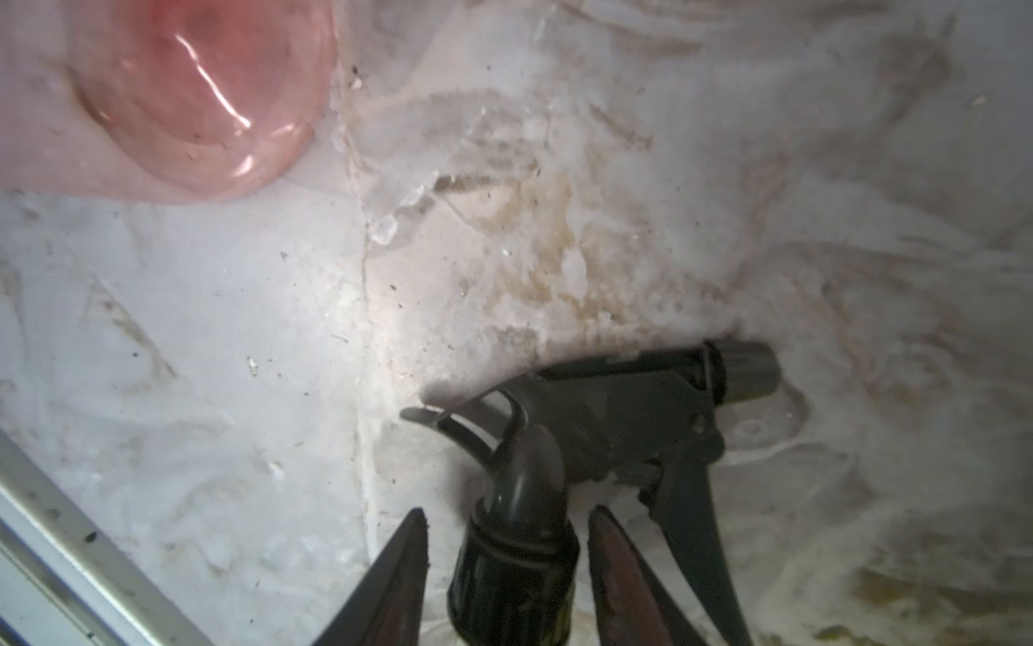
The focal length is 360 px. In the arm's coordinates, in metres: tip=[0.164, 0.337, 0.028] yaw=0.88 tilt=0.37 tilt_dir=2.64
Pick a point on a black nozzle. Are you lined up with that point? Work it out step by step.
Black nozzle: at (615, 414)
Where the gripper would land: (511, 527)
Error right in the image ≈ 0.026 m
Error up in the image ≈ 0.029 m
Image right, in the arm's axes = (cos(yaw), sin(yaw)) = (cos(0.88), sin(0.88)) = (0.637, 0.771)
Image up, in the arm's axes = (-sin(yaw), cos(yaw)) = (-0.771, 0.637)
Move = error right · image right + error up · image up = 0.026 · (0.637, 0.771) + 0.029 · (-0.771, 0.637) = (-0.006, 0.039) m
Goal = tip + move = (0.164, 0.337) + (-0.006, 0.039) = (0.158, 0.376) m
Distance to move = √((-0.006)² + 0.039²) = 0.039 m
Lined up (within 0.02 m)? 0.039 ≥ 0.02, so no
